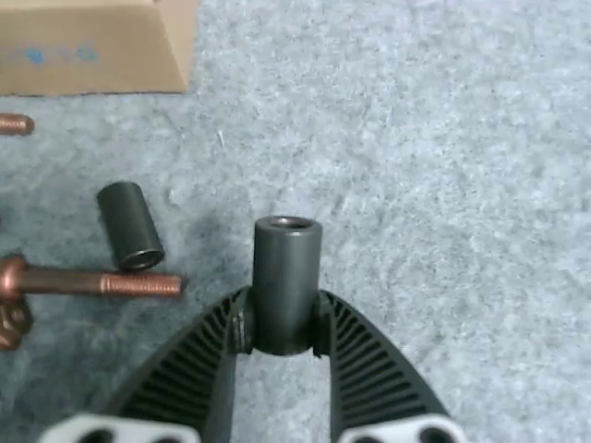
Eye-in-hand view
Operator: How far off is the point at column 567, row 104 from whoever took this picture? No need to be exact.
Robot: Maybe 21 cm.
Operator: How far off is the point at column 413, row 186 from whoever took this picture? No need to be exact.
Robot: Maybe 19 cm.
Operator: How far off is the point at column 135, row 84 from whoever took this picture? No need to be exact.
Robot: Maybe 19 cm.
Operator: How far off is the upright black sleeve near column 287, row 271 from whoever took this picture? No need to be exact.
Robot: Maybe 11 cm.
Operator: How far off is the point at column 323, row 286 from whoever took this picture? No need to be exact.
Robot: Maybe 17 cm.
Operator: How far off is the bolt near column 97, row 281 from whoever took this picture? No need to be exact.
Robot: Maybe 16 cm.
